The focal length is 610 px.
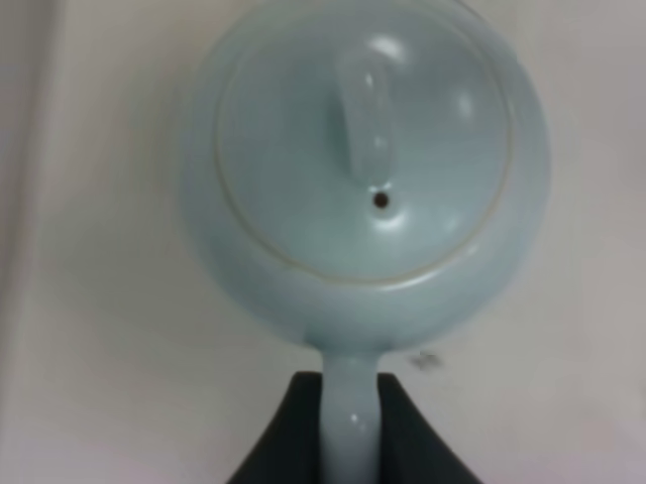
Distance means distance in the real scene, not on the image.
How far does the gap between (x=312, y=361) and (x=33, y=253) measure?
151 mm

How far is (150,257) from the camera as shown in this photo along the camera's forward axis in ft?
0.929

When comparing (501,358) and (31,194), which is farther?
(31,194)

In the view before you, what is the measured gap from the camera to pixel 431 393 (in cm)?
24.4

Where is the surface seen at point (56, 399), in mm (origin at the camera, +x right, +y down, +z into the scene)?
(-129, 76, 300)

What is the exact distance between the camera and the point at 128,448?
0.942ft

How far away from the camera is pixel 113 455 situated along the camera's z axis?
0.290m

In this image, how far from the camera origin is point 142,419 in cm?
28.5

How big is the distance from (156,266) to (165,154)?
0.168ft

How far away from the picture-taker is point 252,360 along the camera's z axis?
0.879ft

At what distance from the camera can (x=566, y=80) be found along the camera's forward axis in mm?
225

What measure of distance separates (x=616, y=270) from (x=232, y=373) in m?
0.160

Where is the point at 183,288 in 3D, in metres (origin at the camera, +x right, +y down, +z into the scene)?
(-0.063, 0.021, 0.278)

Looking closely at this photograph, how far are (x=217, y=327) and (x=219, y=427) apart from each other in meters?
0.044

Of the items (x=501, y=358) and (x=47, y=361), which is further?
(x=47, y=361)

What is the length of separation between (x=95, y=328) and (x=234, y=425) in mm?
82

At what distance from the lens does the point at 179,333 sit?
27.9 centimetres

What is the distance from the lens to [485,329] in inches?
9.34

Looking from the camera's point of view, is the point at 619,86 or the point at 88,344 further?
the point at 88,344

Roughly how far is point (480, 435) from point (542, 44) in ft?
0.487

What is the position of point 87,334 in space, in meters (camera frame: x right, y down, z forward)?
(-0.112, 0.043, 0.294)
